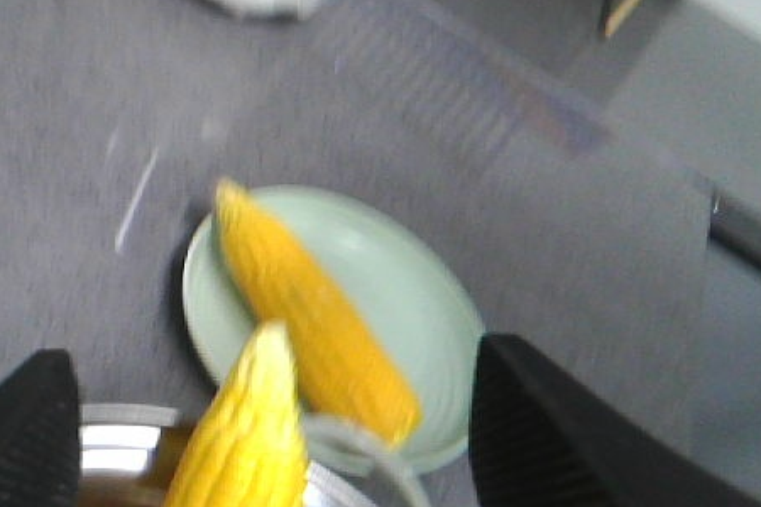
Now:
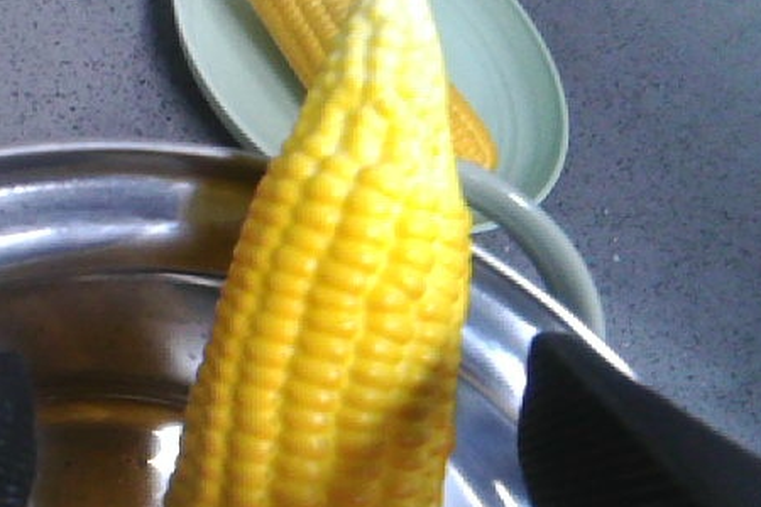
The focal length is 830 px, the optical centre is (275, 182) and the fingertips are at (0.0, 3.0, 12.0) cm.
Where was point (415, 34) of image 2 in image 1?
[272, 364]
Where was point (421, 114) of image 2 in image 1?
[272, 409]
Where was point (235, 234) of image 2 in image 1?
[174, 473]
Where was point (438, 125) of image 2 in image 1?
[282, 415]
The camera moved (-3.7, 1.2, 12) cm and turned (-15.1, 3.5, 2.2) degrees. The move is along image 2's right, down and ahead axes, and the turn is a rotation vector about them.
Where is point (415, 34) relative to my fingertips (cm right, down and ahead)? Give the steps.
Match in image 1: (272, 364)
Lens distortion: small
Without the rotation = (272, 364) rotated by (15.1, -3.5, -2.2) degrees = (224, 143)
Shift in x = 224 − 415 = -191 px
Pixels from centre = 224 − 275 = -51 px
Depth = (focal length × move right − pixels from centre × move ahead) ÷ shift = (830 × (-3.7) − (-51) × 12) ÷ (-191) = (-3071 − (-612)) ÷ (-191) = -2459 ÷ (-191) = 12.9 cm
Right of the camera = (x − centre x) × depth ÷ focal length = (415 − 275) × 12.9 ÷ 830 = 2.2 cm
Down from the camera = (y − centre y) × depth ÷ focal length = (34 − 182) × 12.9 ÷ 830 = -2.3 cm
Offset = (right, down, depth) − fingertips = (2.2, -2.3, 12.9) − (0.0, 3.0, 12.0) = (2.2, -5.3, 0.9) cm
Is that point where the fingertips would close? no
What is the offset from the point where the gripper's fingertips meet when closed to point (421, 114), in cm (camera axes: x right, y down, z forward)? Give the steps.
Match in image 1: (272, 409)
Lens distortion: small
Without the rotation = (272, 409) rotated by (15.1, -3.5, -2.2) degrees = (226, 186)
Shift in x = 226 − 421 = -195 px
Pixels from centre = 226 − 275 = -49 px
Depth = (focal length × move right − pixels from centre × move ahead) ÷ shift = (830 × (-3.7) − (-49) × 12) ÷ (-195) = (-3071 − (-588)) ÷ (-195) = -2483 ÷ (-195) = 12.7 cm
Right of the camera = (x − centre x) × depth ÷ focal length = (421 − 275) × 12.7 ÷ 830 = 2.2 cm
Down from the camera = (y − centre y) × depth ÷ focal length = (114 − 182) × 12.7 ÷ 830 = -1.0 cm
Offset = (right, down, depth) − fingertips = (2.2, -1.0, 12.7) − (0.0, 3.0, 12.0) = (2.2, -4.0, 0.7) cm
Is that point where the fingertips would close? no
